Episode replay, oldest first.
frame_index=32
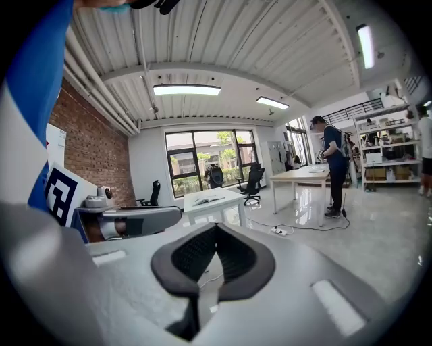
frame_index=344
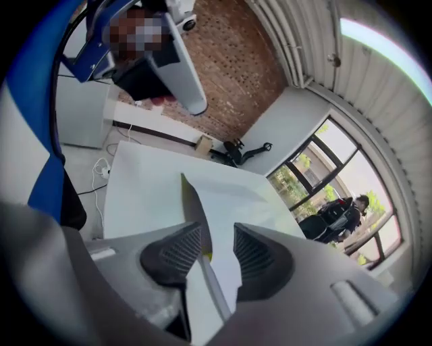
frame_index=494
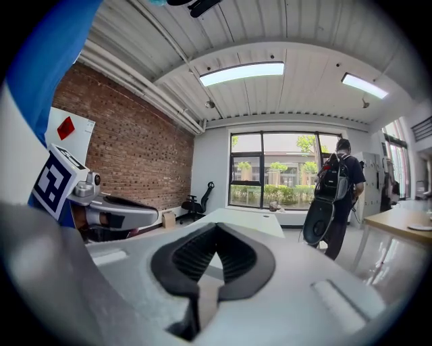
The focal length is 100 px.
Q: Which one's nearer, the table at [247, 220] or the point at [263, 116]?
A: The table at [247, 220].
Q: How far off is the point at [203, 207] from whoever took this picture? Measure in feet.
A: 8.0 feet.
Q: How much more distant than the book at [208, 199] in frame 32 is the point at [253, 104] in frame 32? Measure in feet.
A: 5.8 feet.
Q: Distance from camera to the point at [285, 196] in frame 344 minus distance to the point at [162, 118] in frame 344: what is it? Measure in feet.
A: 2.0 feet.
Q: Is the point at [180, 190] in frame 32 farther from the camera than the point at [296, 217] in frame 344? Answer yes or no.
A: Yes.
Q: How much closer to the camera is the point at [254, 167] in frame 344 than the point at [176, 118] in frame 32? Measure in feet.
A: 1.7 feet.
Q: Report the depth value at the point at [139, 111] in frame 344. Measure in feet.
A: 3.8 feet.
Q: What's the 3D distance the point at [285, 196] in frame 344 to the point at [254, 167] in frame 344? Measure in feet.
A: 3.3 feet.
